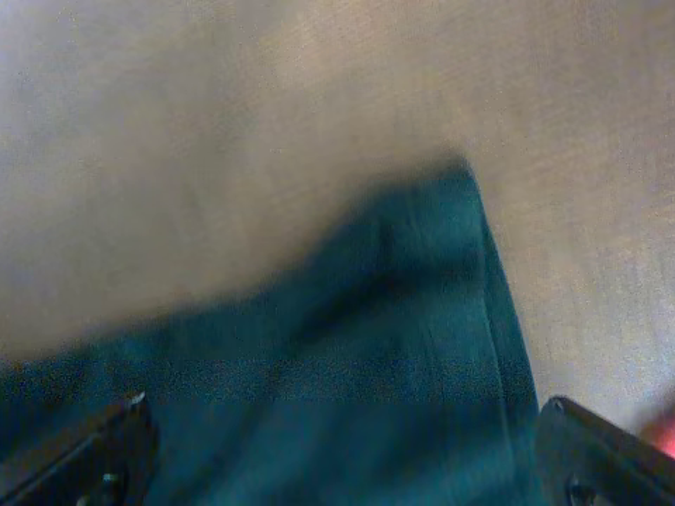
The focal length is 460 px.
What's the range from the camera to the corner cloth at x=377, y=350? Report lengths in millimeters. That's 166 mm.
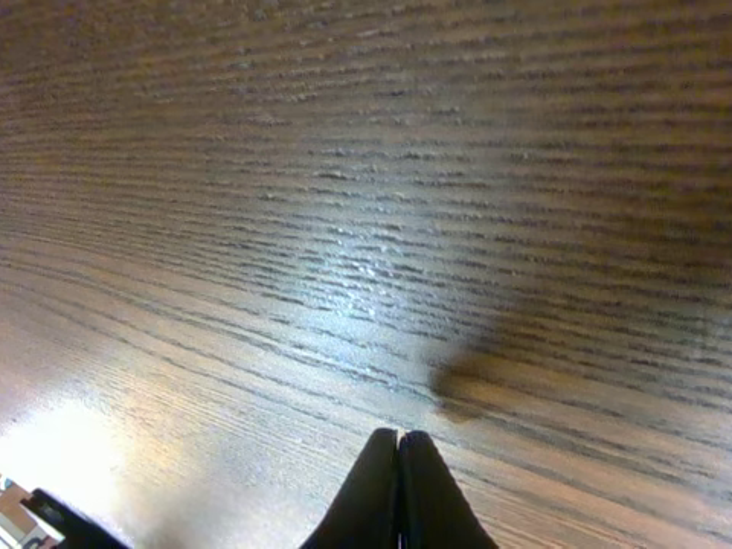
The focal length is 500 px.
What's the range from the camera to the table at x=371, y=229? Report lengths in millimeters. That's 79 mm.
